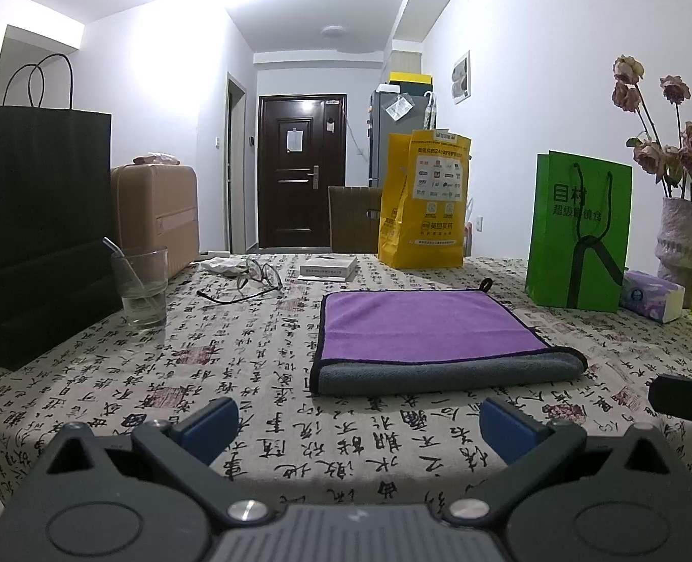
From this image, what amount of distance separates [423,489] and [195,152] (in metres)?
3.086

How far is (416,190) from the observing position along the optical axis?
772mm

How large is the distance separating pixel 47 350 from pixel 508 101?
2072mm

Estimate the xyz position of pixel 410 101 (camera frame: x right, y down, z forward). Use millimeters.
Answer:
(567, -1654, 3149)

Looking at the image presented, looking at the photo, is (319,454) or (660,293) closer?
(319,454)

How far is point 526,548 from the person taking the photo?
0.042 m

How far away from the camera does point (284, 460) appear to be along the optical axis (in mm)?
245

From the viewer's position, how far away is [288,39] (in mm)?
3850

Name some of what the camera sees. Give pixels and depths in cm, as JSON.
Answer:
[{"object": "small white box", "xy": [327, 269], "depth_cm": 73.9}, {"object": "table", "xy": [109, 375], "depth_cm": 34.5}]

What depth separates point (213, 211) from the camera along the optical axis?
3351mm

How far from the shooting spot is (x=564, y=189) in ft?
1.798

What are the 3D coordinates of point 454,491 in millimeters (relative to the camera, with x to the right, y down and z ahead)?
(75, 146, 226)

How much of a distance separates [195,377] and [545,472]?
35.6 centimetres

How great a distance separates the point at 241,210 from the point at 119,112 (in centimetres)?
205.9

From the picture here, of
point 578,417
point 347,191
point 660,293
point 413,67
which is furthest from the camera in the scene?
point 413,67

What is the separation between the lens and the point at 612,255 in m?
0.545

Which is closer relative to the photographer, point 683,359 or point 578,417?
point 578,417

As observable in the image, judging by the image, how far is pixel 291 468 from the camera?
239mm
